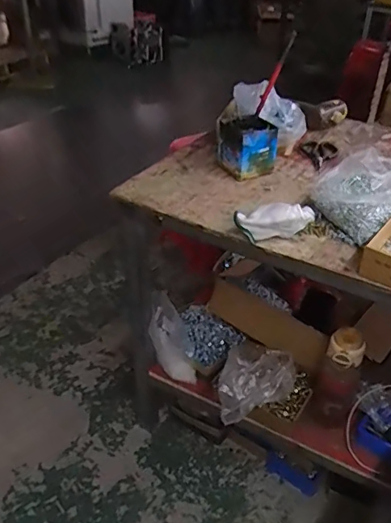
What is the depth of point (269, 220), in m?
0.824
